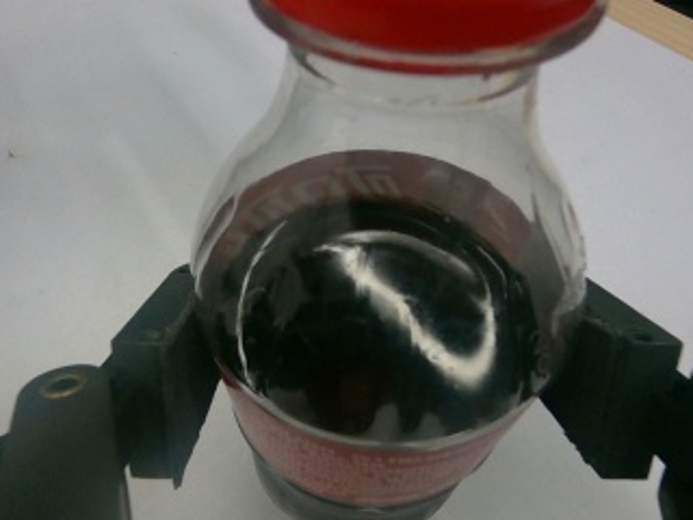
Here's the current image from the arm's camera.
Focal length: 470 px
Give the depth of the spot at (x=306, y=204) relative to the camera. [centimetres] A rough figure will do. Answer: 6 cm
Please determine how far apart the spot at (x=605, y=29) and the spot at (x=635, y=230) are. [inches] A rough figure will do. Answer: 7 in
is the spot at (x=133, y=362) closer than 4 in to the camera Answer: yes
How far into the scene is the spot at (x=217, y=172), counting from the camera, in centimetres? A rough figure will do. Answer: 25 cm
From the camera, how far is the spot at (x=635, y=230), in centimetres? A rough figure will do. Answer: 24 cm
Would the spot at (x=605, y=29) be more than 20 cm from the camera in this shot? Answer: yes
